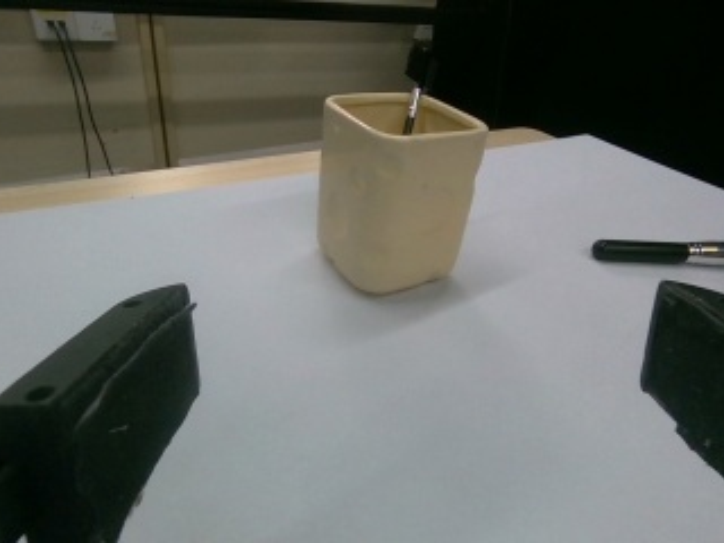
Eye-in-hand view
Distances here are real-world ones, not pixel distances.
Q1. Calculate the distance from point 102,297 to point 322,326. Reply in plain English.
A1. roughly 0.13 m

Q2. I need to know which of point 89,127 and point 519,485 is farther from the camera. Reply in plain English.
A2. I'd go with point 89,127.

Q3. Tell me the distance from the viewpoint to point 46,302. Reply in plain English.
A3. Depth: 0.29 m.

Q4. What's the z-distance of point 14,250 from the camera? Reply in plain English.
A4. Approximately 0.32 m.

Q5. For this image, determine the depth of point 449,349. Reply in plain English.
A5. Somewhere near 0.28 m.

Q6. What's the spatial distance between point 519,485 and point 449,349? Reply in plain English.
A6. ~0.09 m

